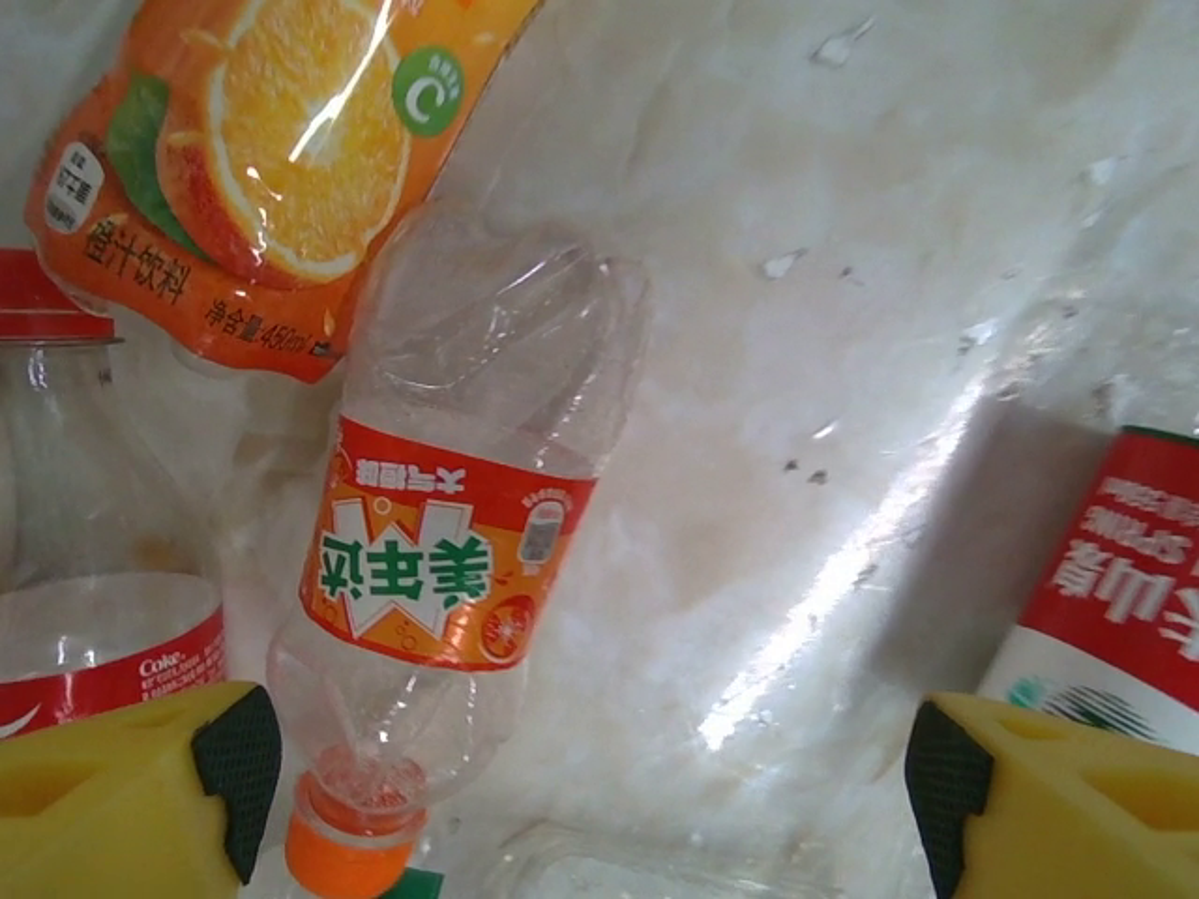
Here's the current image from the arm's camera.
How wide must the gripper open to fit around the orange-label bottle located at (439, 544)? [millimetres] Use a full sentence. Side to side, the width of the orange-label bottle located at (439, 544) is about 47 millimetres.
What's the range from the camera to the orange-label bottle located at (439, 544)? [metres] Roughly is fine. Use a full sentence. The orange-label bottle located at (439, 544) has a depth from the camera of 0.14 metres.
